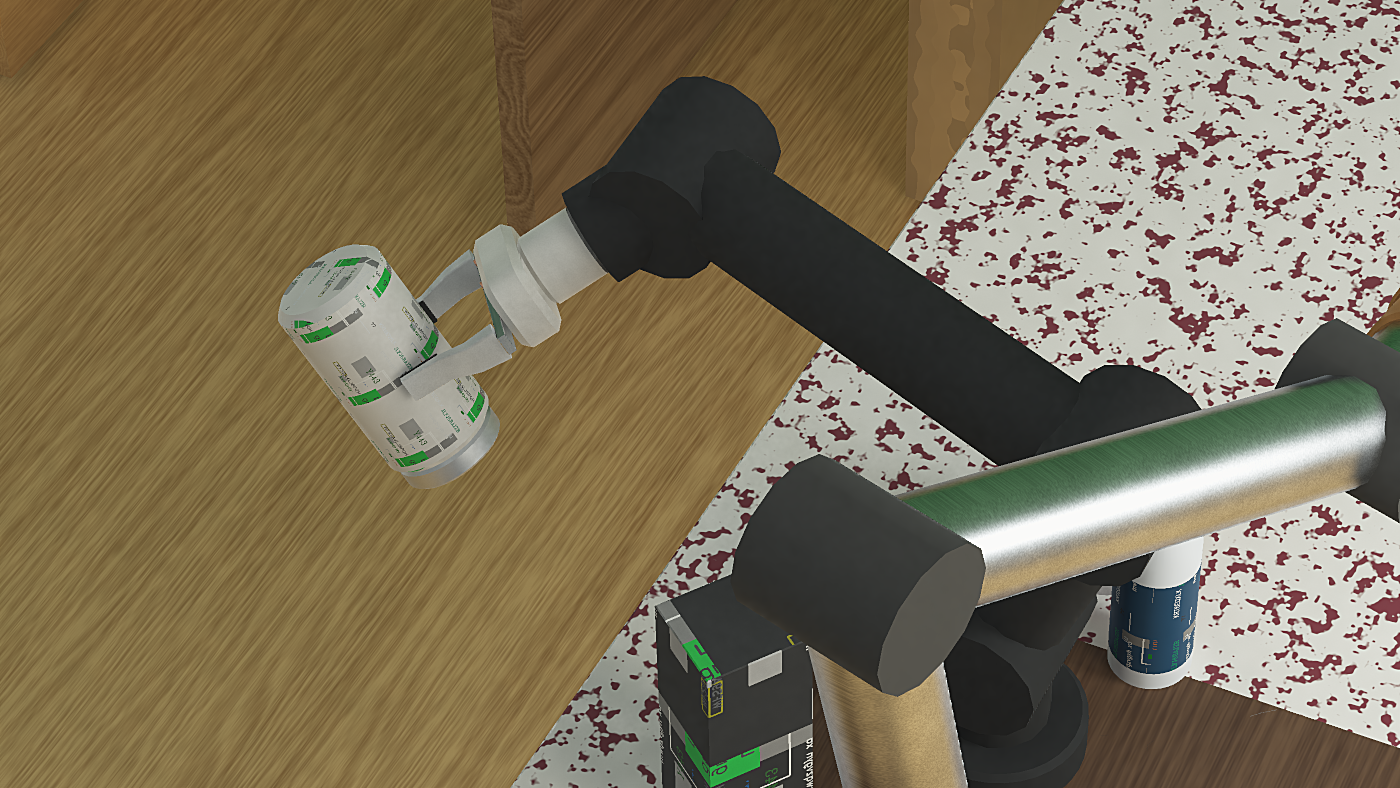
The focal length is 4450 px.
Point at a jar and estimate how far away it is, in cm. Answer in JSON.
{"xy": [371, 357], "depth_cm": 275.9}
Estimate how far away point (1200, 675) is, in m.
2.82
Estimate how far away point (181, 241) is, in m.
4.04
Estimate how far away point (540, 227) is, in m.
2.78
